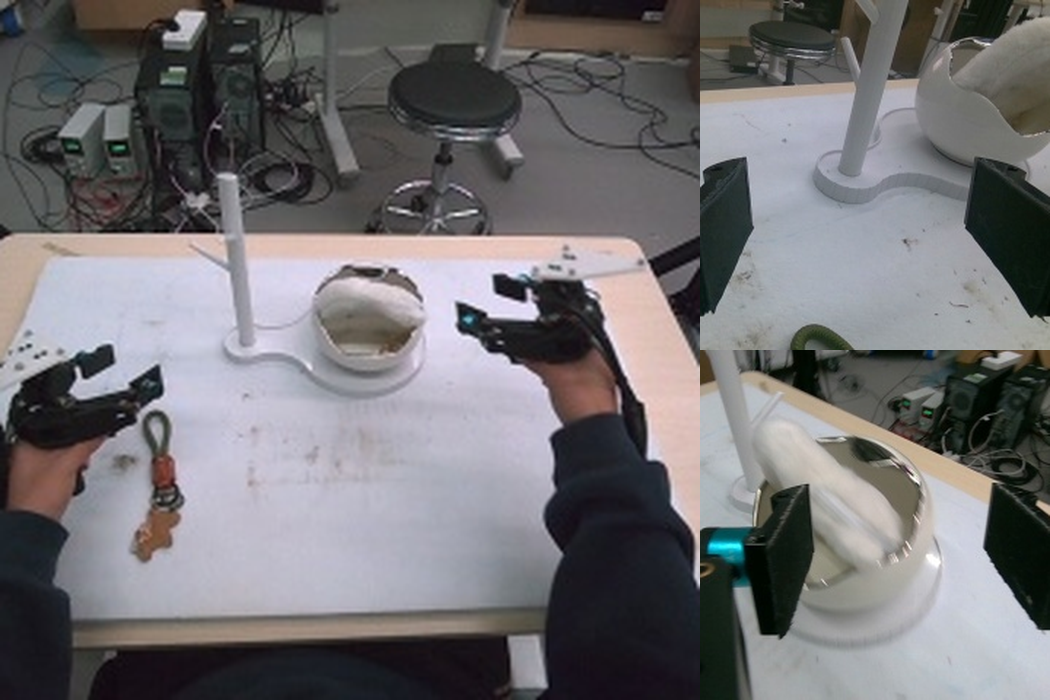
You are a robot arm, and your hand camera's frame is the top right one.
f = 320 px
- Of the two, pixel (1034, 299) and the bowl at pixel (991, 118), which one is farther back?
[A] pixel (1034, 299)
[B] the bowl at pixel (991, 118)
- B
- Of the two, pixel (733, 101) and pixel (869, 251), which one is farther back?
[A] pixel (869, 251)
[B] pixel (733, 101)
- B
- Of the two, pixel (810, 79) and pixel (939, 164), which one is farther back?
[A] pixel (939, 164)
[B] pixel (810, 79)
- B
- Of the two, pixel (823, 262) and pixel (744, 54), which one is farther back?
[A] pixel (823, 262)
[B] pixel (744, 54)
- B
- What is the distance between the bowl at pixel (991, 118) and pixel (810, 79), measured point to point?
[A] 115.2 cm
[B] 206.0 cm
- B
